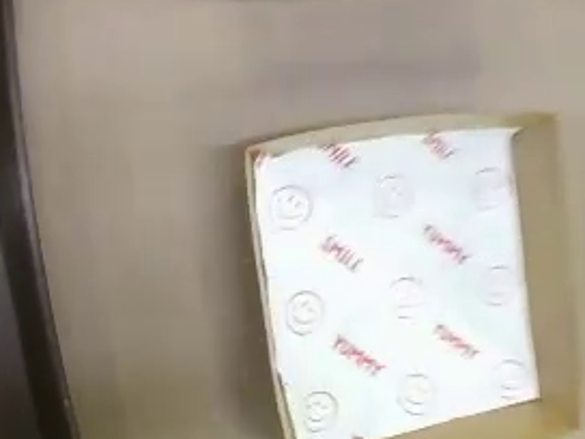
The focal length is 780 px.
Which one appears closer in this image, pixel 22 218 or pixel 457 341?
pixel 22 218

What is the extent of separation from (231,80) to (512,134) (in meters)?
0.13

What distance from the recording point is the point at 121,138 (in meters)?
0.30

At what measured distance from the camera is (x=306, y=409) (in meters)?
0.32

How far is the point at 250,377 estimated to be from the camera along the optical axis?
317mm

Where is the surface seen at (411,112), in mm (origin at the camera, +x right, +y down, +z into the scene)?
(50, -46, 327)

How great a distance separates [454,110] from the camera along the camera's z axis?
0.33 metres

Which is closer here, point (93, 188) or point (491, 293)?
point (93, 188)

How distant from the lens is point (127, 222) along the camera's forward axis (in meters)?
0.30

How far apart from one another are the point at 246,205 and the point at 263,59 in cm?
5.9

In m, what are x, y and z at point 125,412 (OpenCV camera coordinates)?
(-0.069, 0.077, 0.308)

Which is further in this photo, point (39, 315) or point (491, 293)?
point (491, 293)

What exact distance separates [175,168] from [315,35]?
0.08 meters

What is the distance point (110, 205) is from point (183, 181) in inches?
1.19

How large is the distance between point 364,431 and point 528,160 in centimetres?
14.1

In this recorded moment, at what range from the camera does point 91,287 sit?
30.2cm

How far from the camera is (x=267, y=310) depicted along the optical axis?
1.011 feet

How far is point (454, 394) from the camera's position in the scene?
33.6 cm

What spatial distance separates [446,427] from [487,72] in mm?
159

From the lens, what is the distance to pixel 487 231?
33.6 cm

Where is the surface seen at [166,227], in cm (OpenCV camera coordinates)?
(-5.0, 0.2, 30.7)
